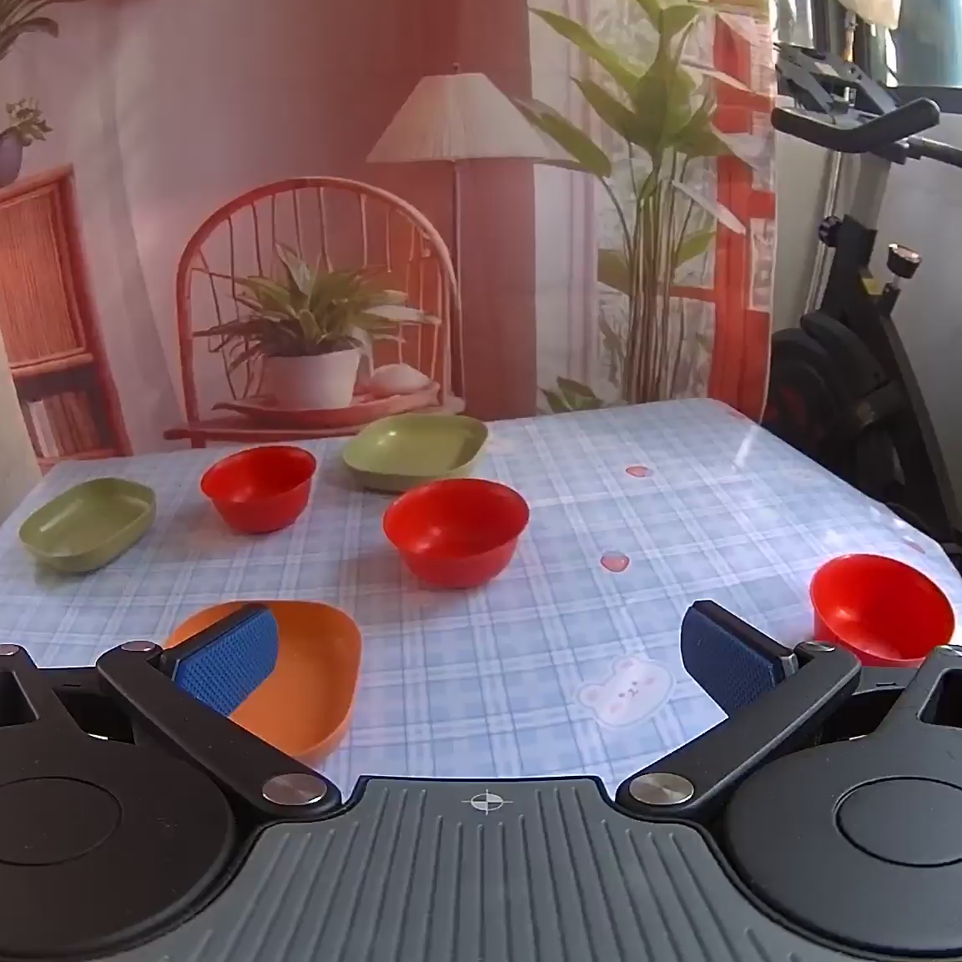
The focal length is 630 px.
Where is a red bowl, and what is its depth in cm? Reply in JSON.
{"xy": [455, 531], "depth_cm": 55.1}
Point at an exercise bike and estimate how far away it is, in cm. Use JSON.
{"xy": [843, 391], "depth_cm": 89.4}
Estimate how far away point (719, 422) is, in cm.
75.8
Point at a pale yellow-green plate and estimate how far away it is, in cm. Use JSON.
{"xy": [408, 451], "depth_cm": 71.6}
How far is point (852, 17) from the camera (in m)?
0.961
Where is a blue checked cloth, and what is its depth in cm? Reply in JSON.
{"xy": [547, 670], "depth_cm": 41.6}
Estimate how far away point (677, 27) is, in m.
0.714
